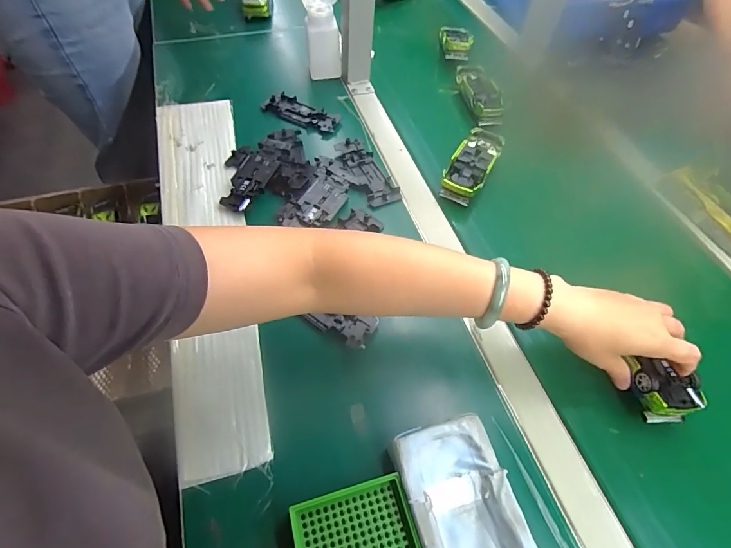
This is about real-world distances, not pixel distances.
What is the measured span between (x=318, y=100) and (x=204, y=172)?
0.715 feet

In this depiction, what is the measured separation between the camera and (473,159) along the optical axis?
54.6cm

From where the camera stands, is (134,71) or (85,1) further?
(134,71)

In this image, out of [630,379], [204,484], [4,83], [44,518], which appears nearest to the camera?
[44,518]

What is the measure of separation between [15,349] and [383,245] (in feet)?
0.766

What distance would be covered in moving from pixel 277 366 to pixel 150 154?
2.094 feet

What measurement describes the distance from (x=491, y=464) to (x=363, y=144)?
43.4 cm

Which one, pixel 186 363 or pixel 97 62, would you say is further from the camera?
pixel 97 62

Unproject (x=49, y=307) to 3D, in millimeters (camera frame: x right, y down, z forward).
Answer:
(-154, 16, 196)

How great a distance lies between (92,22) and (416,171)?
0.628 meters

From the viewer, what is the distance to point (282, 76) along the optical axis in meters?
0.646

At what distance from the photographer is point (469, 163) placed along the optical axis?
21.33 inches

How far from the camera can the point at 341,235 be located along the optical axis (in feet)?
1.056

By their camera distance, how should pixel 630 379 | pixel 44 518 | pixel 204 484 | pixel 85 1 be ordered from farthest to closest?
1. pixel 85 1
2. pixel 630 379
3. pixel 204 484
4. pixel 44 518

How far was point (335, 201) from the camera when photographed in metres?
0.510

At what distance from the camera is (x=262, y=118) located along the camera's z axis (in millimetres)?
630

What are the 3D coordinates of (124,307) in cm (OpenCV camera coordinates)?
(-13.6, 1.9, 22.6)

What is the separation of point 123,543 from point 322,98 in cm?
60.1

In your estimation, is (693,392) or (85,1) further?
(85,1)

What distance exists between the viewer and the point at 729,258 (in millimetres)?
503

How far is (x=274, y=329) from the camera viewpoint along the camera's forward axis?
54.0 centimetres

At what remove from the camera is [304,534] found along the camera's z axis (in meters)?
0.310

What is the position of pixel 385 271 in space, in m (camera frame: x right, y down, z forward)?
(0.016, -0.002, 0.319)
